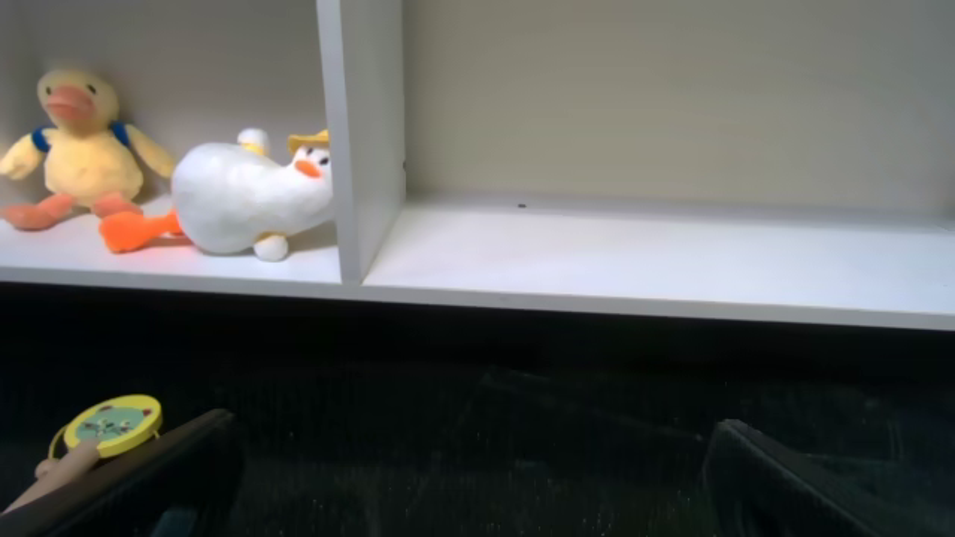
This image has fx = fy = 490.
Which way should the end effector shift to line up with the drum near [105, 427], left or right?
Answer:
Hmm, left.
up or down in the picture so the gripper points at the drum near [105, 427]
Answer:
Down, in the camera frame.
